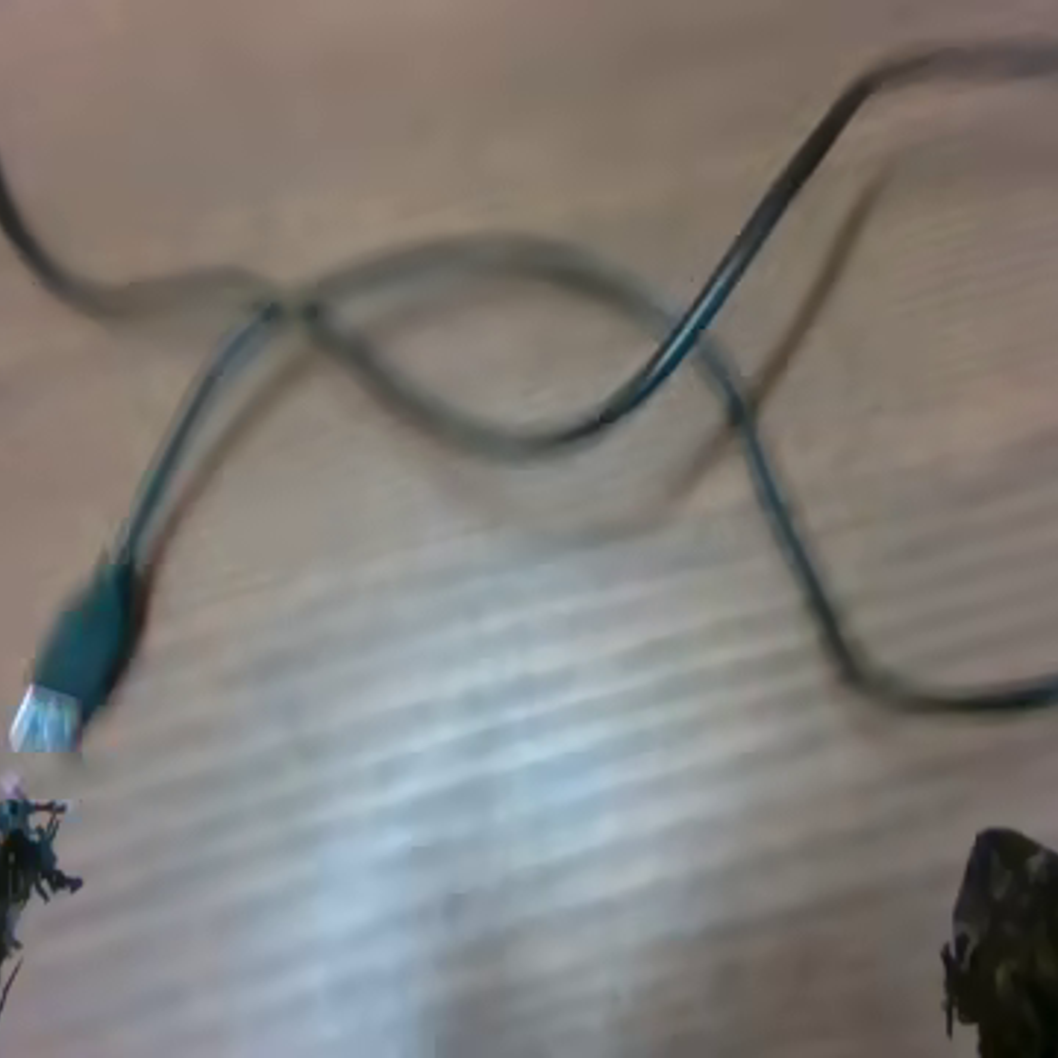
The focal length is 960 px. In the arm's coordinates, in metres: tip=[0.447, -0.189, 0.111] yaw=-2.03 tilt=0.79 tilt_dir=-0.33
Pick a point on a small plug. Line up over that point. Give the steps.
Small plug: at (89, 645)
Going straight down, the gripper lands at: (568, 875)
Error right in the picture ≈ -0.122 m
Error up in the picture ≈ 0.055 m
Picture right, in the arm's axes = (cos(yaw), sin(yaw)) = (cos(-2.03), sin(-2.03)) = (-0.443, -0.896)
Picture up, in the arm's axes = (-sin(yaw), cos(yaw)) = (0.896, -0.443)
Move = error right · picture right + error up · picture up = -0.122 · (-0.443, -0.896) + 0.055 · (0.896, -0.443) = (0.103, 0.085) m
Goal = tip + move = (0.447, -0.189) + (0.103, 0.085) = (0.550, -0.104) m
Distance to move = √(0.103² + 0.085²) = 0.134 m
Already lined up (within 0.02 m)? 0.134 ≥ 0.02, so no
